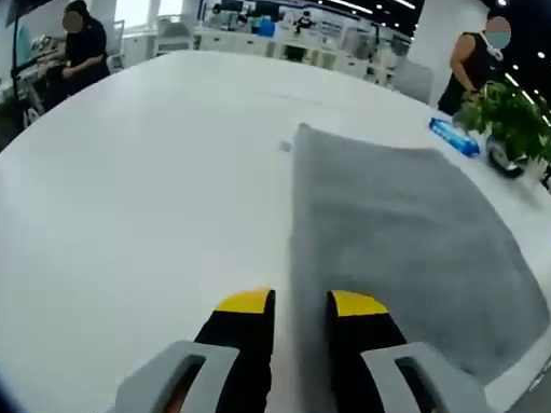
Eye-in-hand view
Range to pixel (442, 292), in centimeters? 14.7
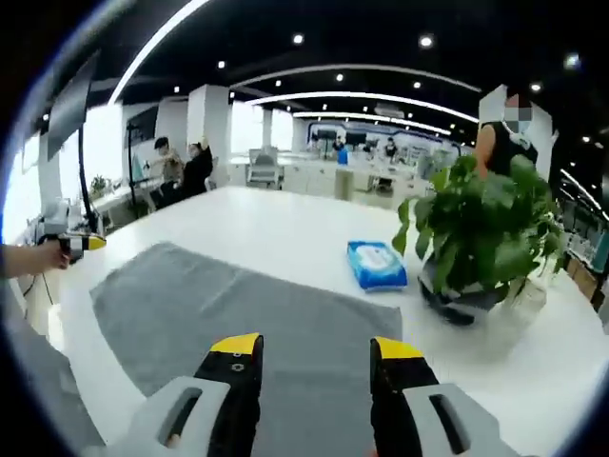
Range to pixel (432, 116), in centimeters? 394.4
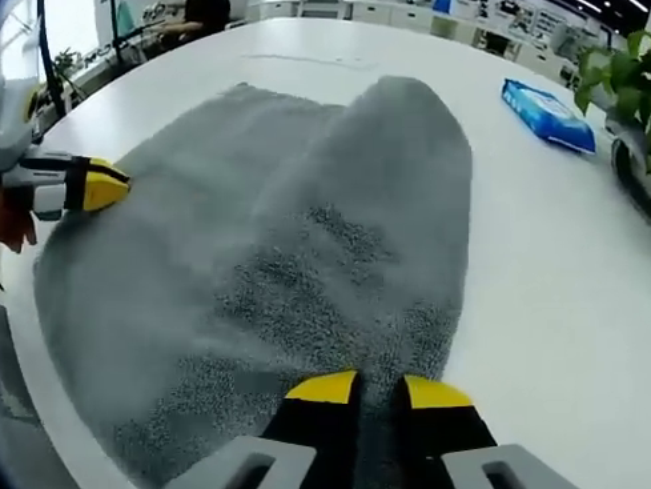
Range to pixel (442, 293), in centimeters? 13.0
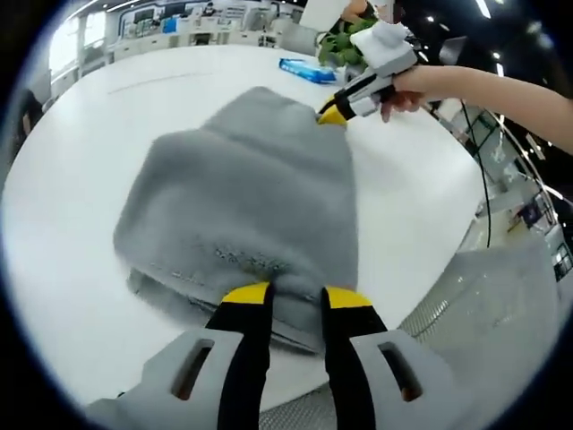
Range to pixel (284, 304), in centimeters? 10.9
